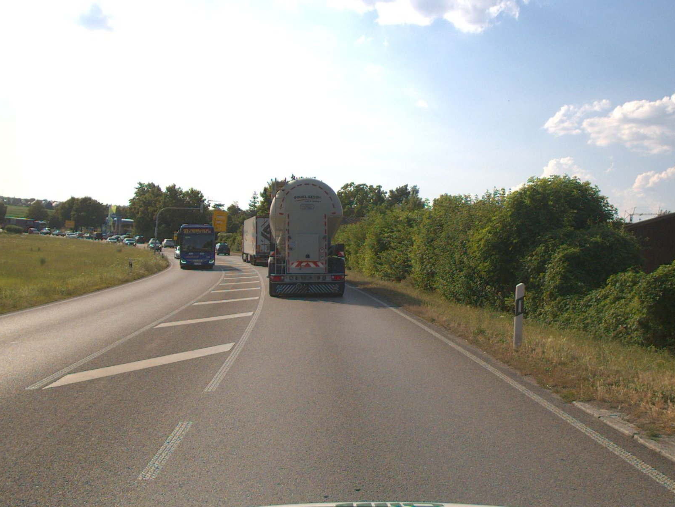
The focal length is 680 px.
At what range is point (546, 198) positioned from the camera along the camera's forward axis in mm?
17421

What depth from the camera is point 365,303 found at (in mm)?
19856

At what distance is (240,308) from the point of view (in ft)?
59.2

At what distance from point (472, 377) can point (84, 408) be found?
4.45 meters

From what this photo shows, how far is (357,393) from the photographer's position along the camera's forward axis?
7.39m

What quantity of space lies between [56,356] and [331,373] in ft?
13.9

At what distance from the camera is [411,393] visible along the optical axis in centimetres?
748

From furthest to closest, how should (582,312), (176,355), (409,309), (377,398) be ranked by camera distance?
(409,309), (582,312), (176,355), (377,398)

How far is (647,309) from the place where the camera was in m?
11.2

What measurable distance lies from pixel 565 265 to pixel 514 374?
7.48 meters

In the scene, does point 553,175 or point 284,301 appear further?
point 284,301

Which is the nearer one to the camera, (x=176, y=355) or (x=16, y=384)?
(x=16, y=384)

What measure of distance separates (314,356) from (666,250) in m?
43.2

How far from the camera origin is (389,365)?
368 inches

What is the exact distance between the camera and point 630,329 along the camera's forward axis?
12.5 meters

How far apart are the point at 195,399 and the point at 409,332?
6612mm

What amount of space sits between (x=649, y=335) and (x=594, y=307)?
89.0 inches

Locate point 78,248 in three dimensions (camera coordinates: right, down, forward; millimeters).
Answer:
(-24294, -478, 64536)

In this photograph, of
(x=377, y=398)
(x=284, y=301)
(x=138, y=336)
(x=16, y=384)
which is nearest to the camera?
(x=377, y=398)

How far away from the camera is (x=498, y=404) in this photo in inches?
273

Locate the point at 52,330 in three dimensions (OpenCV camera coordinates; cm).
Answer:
(-539, 138, 1301)

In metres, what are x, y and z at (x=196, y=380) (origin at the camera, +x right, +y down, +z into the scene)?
(-1.66, 1.42, 8.06)

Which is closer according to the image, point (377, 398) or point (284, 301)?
point (377, 398)
